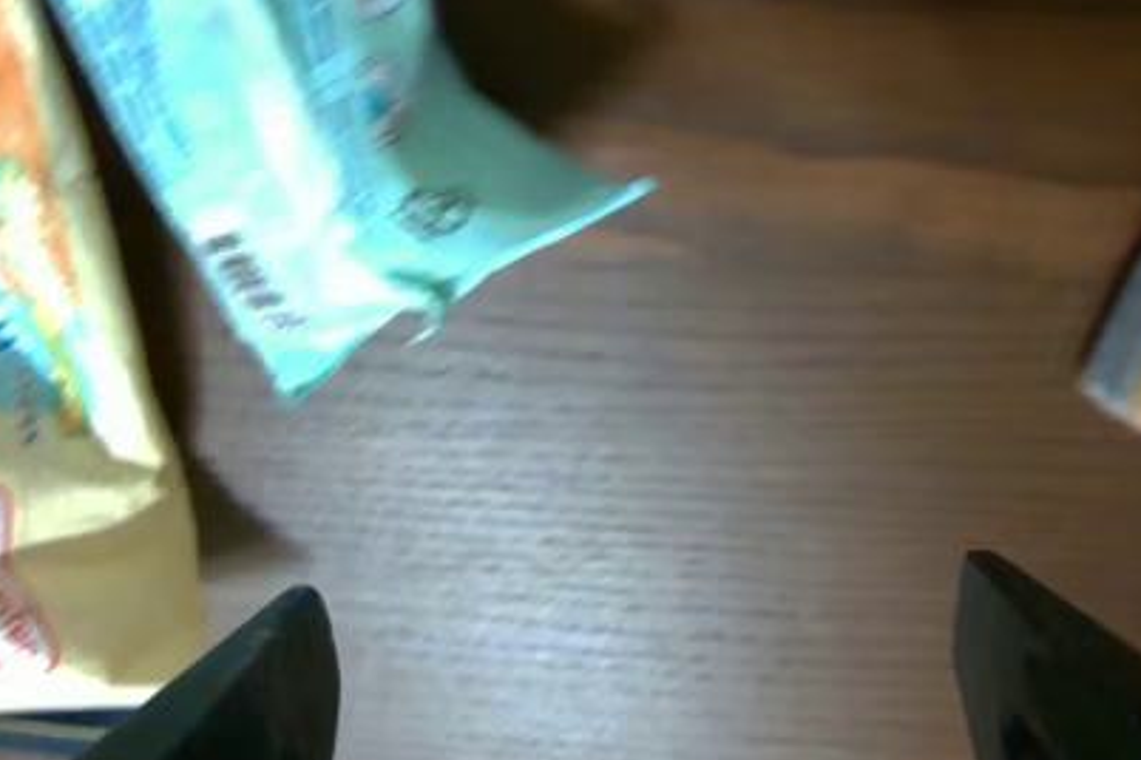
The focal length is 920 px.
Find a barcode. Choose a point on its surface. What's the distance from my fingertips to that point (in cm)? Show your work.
Where the fingertips would meet: at (616, 651), depth ≈ 9.5 cm
Barcode: at (239, 270), depth ≈ 14.7 cm
Forward = object depth - fingertip depth = 14.7 - 9.5 = 5.2 cm
Right of the fingertips ≈ -6.0 cm
Down from the fingertips ≈ -4.2 cm
Straight-line distance = sqrt(forward^2 + right^2 + down^2) = sqrt(5.2^2 + (-6.0)^2 + (-4.2)^2) = 9.0 cm
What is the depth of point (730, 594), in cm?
19.3
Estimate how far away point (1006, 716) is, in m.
0.082
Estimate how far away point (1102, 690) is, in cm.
6.6
